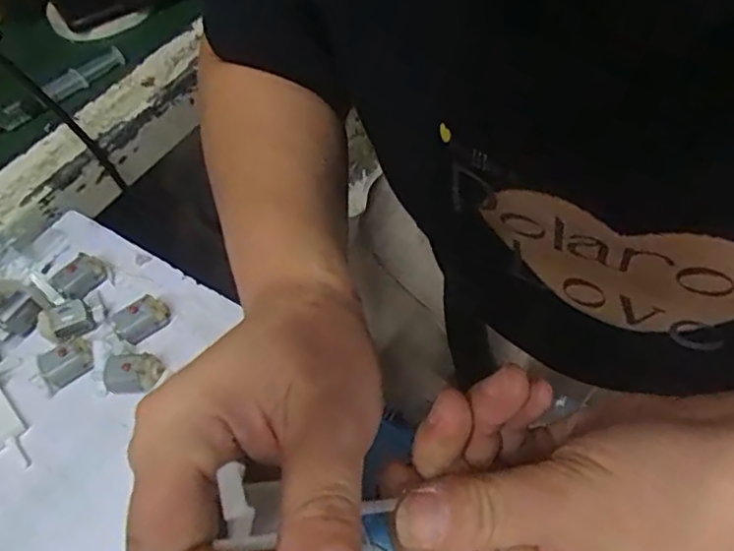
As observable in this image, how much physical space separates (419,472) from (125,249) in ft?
0.921

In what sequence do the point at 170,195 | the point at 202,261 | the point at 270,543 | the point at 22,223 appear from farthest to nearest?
the point at 202,261 > the point at 170,195 > the point at 22,223 > the point at 270,543

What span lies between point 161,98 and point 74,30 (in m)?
0.130

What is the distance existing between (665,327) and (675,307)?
18 millimetres

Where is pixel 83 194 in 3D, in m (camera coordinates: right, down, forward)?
(-0.202, -0.058, 0.450)

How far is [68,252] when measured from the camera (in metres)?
0.413

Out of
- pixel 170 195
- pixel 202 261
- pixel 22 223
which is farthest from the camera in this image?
pixel 202 261

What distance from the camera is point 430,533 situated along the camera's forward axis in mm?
178

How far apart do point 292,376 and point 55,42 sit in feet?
1.659

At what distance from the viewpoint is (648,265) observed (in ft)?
0.734

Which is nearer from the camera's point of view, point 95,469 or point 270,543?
point 270,543

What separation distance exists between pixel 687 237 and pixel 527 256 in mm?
73

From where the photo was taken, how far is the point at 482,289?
379mm

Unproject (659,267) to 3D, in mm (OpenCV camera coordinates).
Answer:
(103, -3, 222)

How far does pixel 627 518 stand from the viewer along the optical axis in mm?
178

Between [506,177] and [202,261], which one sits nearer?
[506,177]

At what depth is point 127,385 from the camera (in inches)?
13.38

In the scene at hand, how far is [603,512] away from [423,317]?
9.74 inches

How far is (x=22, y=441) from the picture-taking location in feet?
1.101

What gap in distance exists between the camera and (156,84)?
481 millimetres

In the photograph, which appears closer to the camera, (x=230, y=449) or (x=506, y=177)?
(x=230, y=449)

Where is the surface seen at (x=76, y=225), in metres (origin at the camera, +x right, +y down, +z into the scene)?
(-0.195, -0.033, 0.423)

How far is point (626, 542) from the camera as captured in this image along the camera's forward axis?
177 mm
